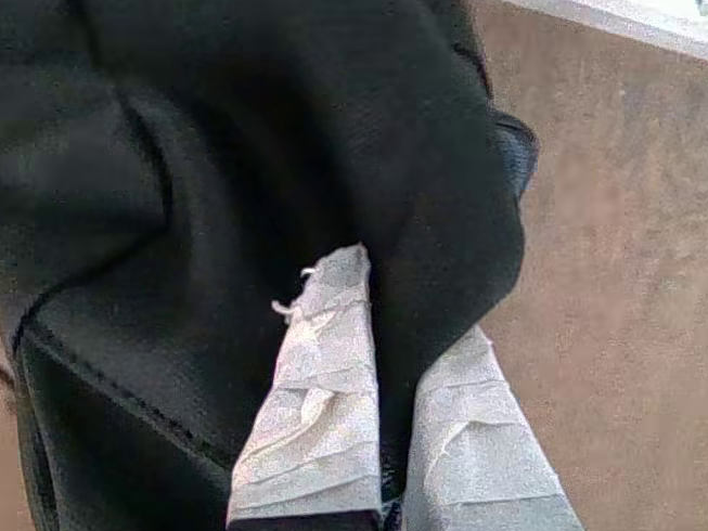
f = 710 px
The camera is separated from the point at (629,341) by 830mm.
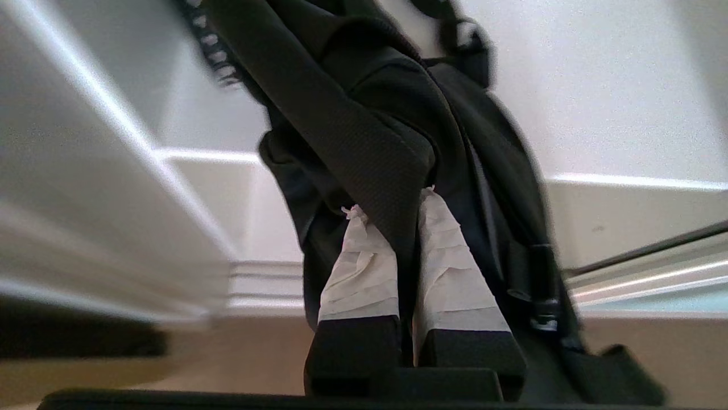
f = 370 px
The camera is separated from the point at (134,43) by 315mm.
